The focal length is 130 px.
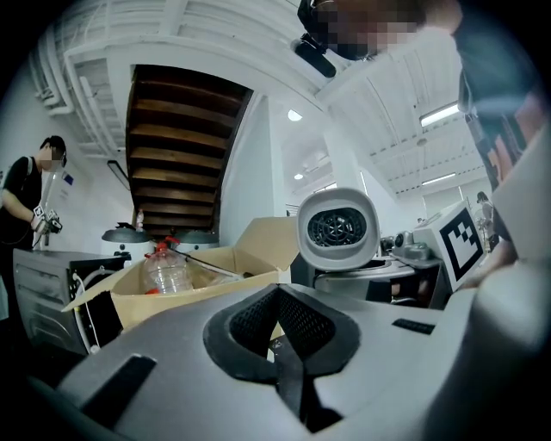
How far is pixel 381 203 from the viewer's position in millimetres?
3685

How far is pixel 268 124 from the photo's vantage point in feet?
3.207

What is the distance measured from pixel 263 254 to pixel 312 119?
5.799ft

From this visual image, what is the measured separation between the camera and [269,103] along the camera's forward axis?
103.0cm

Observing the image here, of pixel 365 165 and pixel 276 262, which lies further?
pixel 365 165

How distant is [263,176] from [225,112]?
1115mm

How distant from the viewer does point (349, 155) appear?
1.258m

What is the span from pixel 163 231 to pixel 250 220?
1935 mm

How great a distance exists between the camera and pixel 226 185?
82.80 inches

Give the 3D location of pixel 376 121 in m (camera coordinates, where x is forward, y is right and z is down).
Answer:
(1.540, 1.672, -1.649)

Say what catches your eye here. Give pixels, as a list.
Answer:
- clear bottle (168, 266)

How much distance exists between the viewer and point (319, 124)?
4.897 ft

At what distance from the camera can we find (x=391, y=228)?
375.4 centimetres

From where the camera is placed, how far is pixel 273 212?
0.804 m

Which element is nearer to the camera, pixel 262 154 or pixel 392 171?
pixel 262 154

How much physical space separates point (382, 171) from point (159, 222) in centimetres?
532.2

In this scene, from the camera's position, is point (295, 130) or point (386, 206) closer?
point (295, 130)

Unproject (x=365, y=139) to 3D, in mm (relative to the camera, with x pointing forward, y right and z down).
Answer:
(1983, 1711, -1567)
